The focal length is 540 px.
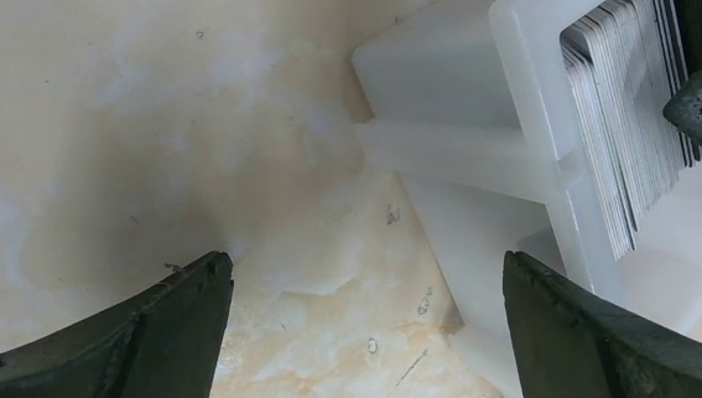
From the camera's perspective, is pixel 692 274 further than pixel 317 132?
Yes

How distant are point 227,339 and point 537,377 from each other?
89 mm

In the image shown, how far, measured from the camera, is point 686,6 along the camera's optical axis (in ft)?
0.423

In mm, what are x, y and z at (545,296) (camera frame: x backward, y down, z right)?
(-114, 21, 42)

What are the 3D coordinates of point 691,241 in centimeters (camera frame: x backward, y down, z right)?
(-21.8, 1.8, 14.2)

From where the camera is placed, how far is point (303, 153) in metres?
0.162

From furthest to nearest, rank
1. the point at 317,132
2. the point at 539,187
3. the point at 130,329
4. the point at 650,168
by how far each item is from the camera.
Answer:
the point at 317,132 > the point at 650,168 > the point at 539,187 > the point at 130,329

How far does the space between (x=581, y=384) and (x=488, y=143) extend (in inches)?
2.07

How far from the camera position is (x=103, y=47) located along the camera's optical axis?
131mm

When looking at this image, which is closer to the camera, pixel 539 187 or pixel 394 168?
pixel 539 187

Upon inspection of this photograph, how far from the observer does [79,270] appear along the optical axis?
0.137 meters

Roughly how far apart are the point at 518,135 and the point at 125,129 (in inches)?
3.78

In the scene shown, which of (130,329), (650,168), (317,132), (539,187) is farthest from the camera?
(317,132)

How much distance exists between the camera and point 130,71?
135mm

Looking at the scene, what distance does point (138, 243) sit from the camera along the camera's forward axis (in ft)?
0.469

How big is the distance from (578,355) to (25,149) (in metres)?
0.128

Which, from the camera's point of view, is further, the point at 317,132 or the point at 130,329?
the point at 317,132

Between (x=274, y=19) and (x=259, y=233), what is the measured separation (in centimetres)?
6.2

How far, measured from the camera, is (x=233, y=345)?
0.162 metres

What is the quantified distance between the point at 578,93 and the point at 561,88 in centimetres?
1.6

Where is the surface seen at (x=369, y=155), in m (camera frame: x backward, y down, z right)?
(-0.171, -0.014, 0.006)

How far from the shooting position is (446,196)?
0.542ft

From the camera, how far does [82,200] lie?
13.5 centimetres
